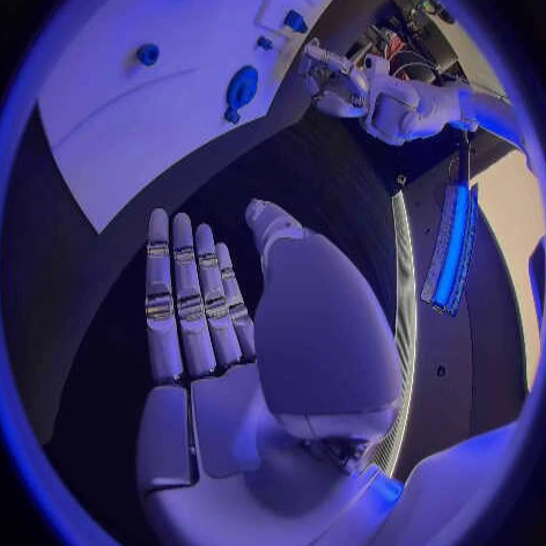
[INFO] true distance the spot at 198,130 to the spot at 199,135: 1.2 cm
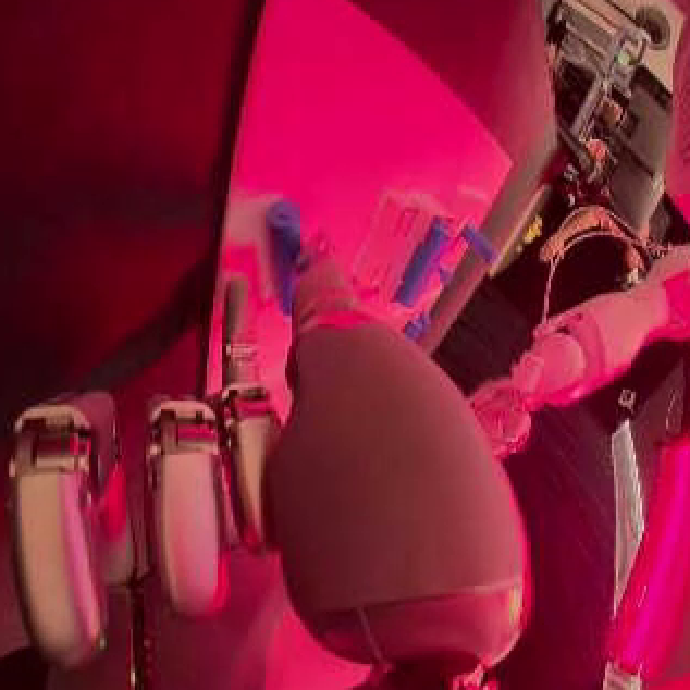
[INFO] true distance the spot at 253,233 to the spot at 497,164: 30.6 cm
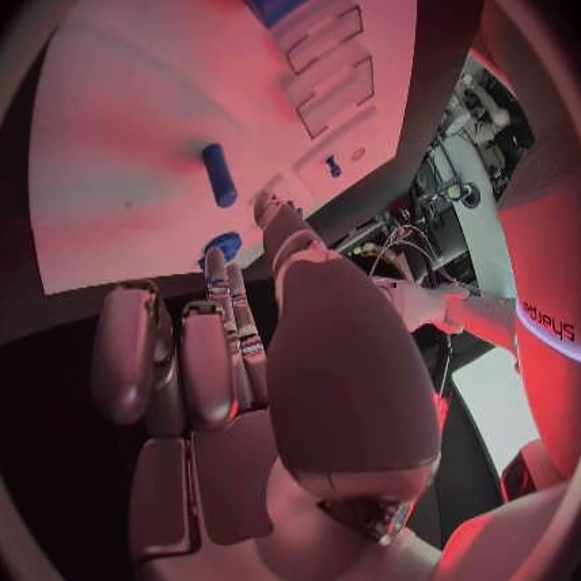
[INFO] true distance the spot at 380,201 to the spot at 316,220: 26.7 cm
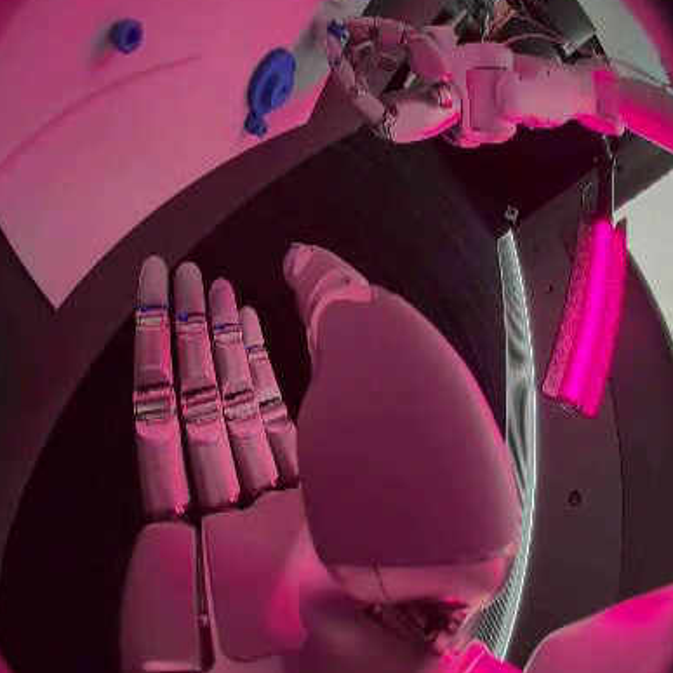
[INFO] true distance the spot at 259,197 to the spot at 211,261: 13.6 cm
